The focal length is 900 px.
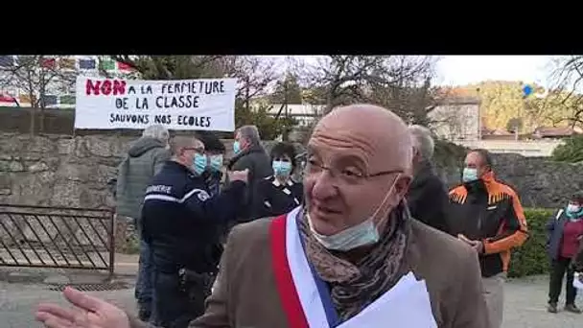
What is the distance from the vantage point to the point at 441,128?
917 inches

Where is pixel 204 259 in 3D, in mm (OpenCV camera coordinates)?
(-505, 556, 5270)

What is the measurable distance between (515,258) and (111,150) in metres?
5.16

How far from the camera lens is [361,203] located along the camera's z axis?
2039 mm

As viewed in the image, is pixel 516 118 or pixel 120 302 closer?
pixel 120 302

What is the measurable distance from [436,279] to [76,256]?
832cm

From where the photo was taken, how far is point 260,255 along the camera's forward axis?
6.82 ft

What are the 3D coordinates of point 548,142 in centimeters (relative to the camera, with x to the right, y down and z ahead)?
(979, -82, 3441)

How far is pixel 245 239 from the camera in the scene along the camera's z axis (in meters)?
2.11

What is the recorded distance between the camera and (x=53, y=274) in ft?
31.2

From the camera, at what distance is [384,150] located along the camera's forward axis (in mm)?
2045

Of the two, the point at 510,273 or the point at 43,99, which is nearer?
the point at 510,273

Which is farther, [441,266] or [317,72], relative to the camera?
[317,72]

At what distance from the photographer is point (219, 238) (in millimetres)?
5434

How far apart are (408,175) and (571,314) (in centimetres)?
771

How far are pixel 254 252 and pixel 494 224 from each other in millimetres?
3398

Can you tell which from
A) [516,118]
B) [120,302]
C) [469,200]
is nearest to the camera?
[469,200]

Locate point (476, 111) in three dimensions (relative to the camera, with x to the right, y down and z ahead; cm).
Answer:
(697, -197, 3419)

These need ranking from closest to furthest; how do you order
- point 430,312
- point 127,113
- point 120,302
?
point 430,312, point 120,302, point 127,113

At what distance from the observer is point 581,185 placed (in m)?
13.1

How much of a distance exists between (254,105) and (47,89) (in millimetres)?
3568

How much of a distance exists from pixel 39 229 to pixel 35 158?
3.04 feet

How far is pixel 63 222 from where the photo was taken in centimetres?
1011
